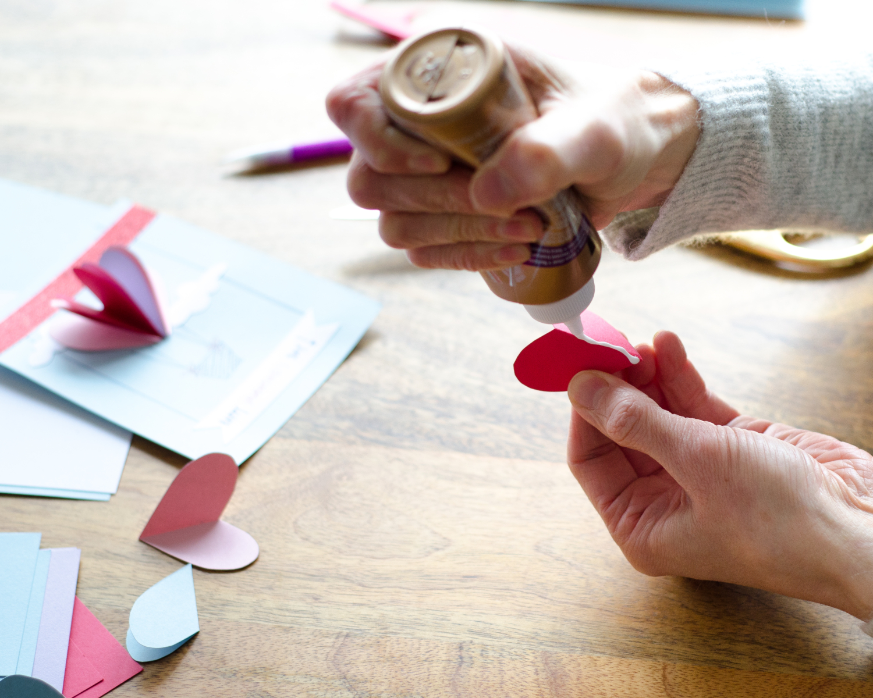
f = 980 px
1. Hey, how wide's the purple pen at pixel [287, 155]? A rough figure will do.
12 millimetres
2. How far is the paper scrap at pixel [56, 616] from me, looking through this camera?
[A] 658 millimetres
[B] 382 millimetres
B
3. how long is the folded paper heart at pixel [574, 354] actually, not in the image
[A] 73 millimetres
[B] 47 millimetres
B
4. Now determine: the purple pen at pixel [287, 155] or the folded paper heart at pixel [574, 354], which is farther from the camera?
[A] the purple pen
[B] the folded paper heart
A
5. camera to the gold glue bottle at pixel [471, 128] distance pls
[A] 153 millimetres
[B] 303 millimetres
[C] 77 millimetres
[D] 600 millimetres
B
